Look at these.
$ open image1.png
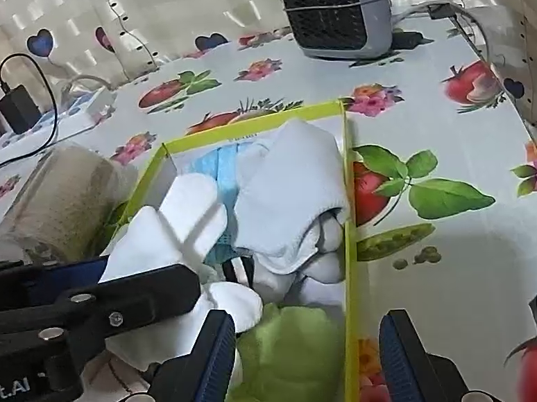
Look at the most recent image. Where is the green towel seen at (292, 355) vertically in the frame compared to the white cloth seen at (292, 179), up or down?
Down.
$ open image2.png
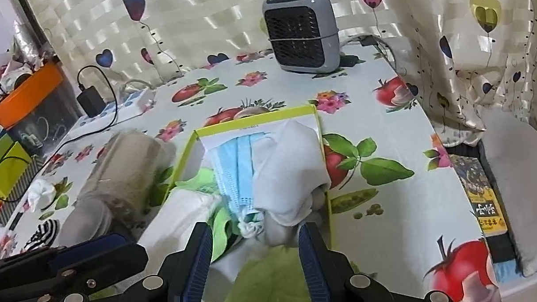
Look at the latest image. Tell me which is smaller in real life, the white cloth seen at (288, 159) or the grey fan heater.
The white cloth.
